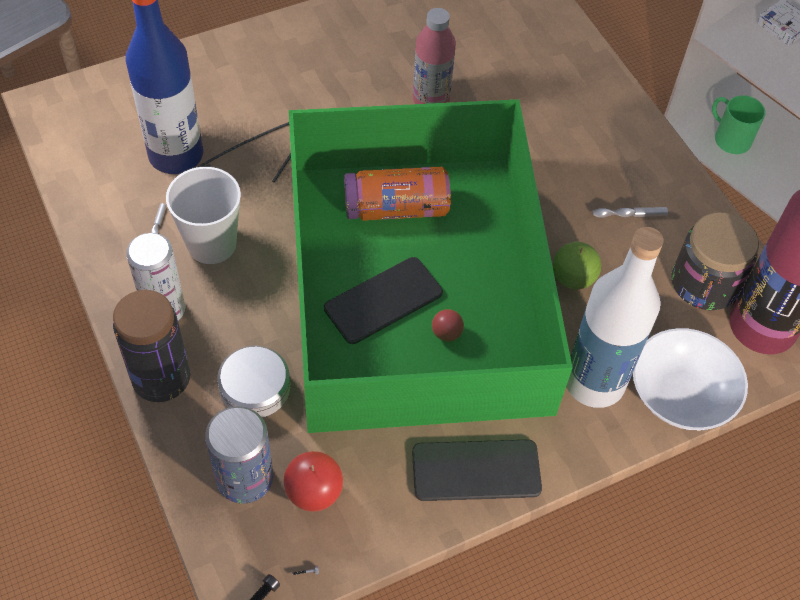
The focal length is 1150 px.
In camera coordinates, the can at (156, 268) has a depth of 1.33 m.
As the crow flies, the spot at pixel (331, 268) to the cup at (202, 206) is 0.19 m.
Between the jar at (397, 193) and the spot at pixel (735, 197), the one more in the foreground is the jar at (397, 193).
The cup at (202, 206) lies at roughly 1.49 m from the camera.
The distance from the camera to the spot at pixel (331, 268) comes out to 1.49 m.
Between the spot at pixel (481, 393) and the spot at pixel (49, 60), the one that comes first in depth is the spot at pixel (481, 393).
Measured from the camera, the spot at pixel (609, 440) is 1.38 m away.
